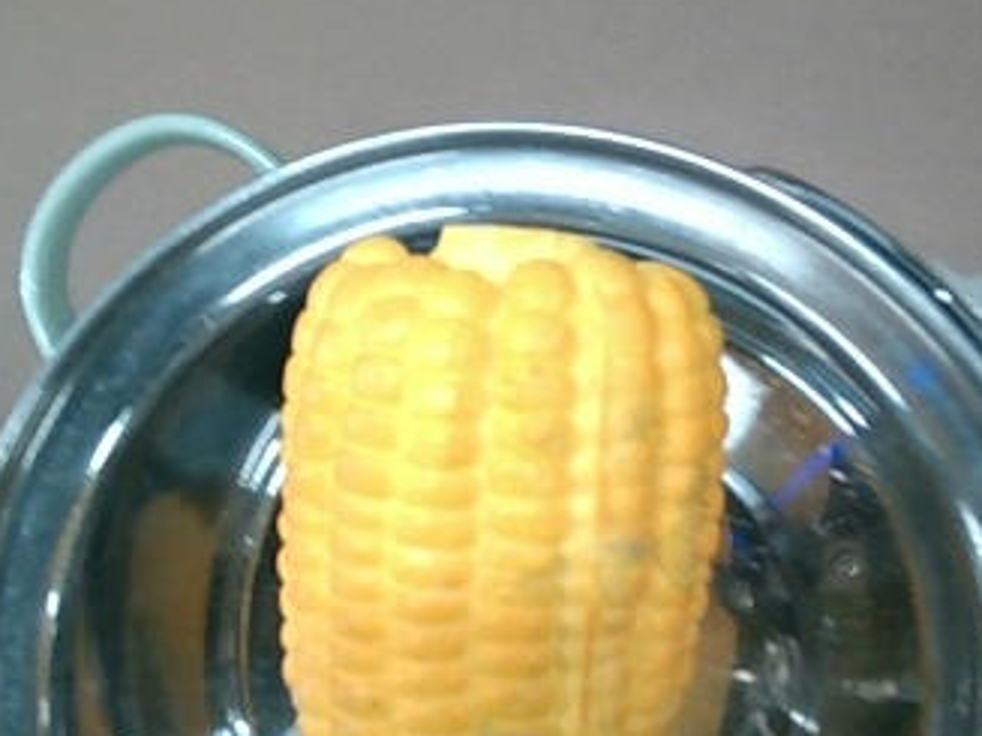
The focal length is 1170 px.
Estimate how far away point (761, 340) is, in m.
0.240
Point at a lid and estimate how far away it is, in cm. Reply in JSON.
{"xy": [914, 665], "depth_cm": 23.5}
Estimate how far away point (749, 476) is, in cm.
27.8
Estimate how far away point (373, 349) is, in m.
0.116
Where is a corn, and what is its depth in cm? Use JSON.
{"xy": [509, 395], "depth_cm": 11.4}
